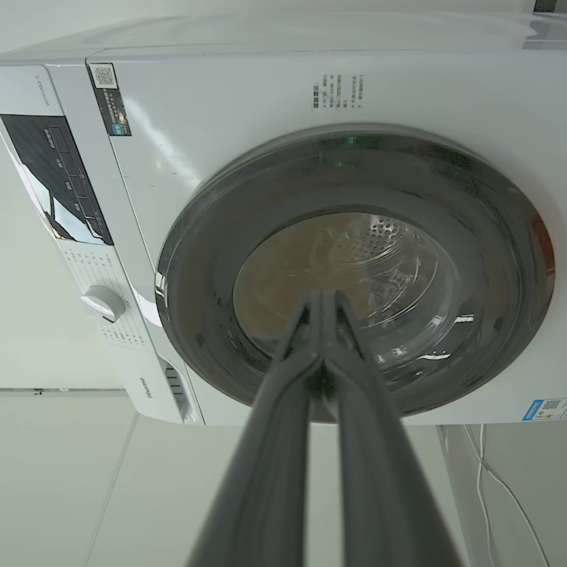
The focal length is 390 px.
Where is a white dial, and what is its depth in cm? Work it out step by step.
Location: (105, 305)
Edge pixels: (88, 289), (117, 318)
Apparent span = √((117 - 88)² + (318 - 289)²) = 41 px
Actual span ≈ 5.3 cm
Depth = focal length · actual span / apparent span = 390 · 5.3 / 41 = 50.4 cm
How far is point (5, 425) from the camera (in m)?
1.296
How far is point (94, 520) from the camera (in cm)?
108.3
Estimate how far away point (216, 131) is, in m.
0.379
